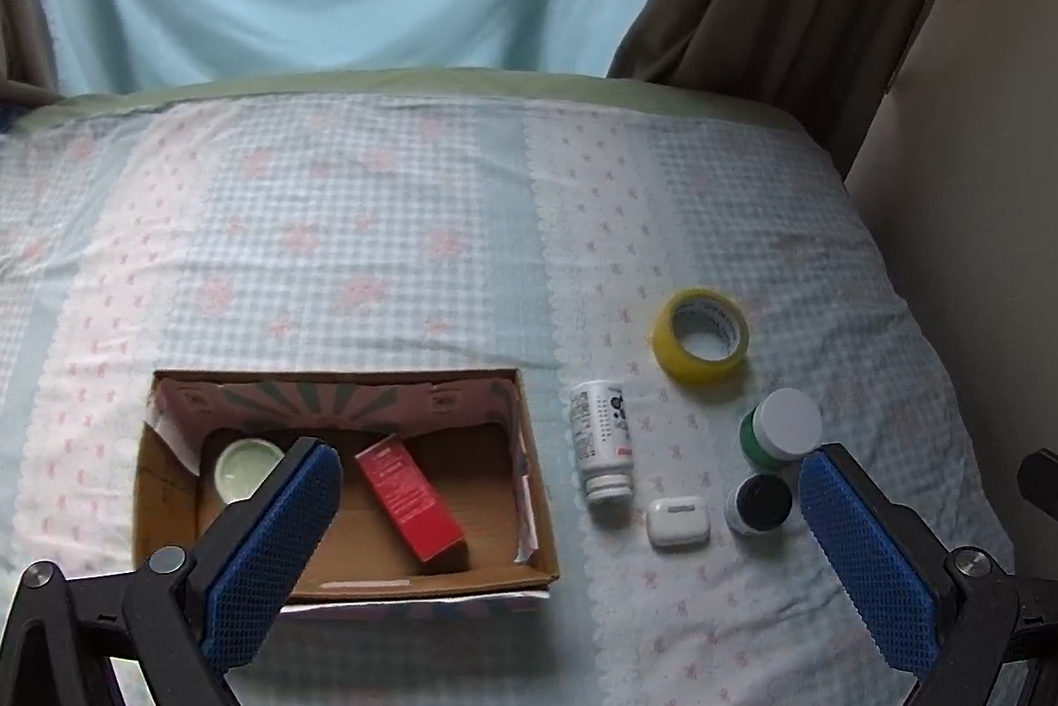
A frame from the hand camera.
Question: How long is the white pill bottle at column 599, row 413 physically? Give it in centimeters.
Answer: roughly 10.8 cm

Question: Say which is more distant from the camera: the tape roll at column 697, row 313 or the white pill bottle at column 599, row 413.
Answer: the tape roll

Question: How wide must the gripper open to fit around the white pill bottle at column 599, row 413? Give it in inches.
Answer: roughly 1.9 in

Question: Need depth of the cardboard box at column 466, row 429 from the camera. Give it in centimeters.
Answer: roughly 48.1 cm

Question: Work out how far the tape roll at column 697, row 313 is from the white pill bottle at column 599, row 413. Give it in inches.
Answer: roughly 7.4 in

